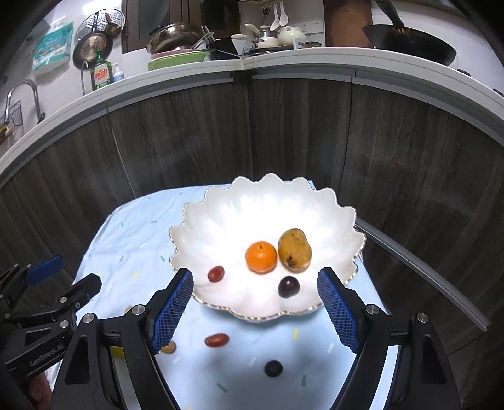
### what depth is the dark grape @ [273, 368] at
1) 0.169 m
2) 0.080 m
1) 0.169 m

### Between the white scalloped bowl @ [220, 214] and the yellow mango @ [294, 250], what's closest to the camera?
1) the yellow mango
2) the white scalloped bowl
1) the yellow mango

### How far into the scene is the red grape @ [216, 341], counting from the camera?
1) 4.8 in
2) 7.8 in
2) 7.8 in

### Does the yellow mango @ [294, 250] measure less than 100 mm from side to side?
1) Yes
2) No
1) Yes

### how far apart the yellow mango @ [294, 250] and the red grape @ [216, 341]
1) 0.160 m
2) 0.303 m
1) 0.160 m

